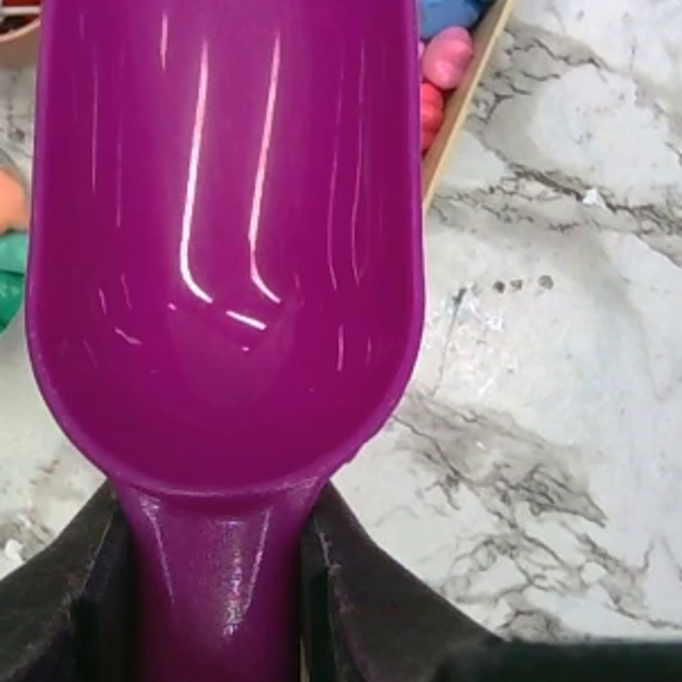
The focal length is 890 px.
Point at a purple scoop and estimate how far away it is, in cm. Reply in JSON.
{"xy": [226, 296], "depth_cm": 14.5}
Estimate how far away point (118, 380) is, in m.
0.133
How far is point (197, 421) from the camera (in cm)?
13.3
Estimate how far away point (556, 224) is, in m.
0.347
